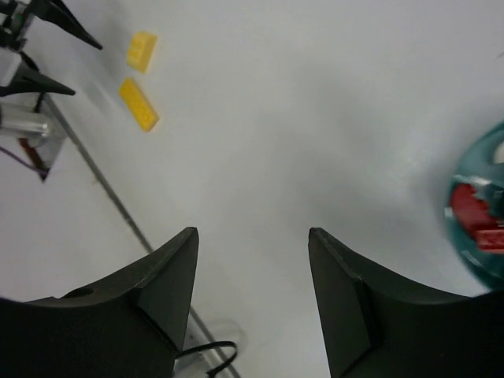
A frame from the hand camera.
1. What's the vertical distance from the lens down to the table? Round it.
It's 36 cm up.
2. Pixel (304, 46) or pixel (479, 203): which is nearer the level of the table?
It's pixel (304, 46).
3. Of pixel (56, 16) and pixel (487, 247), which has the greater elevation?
It's pixel (56, 16).
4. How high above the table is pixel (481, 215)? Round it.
It's 7 cm up.
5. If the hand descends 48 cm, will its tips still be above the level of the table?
no
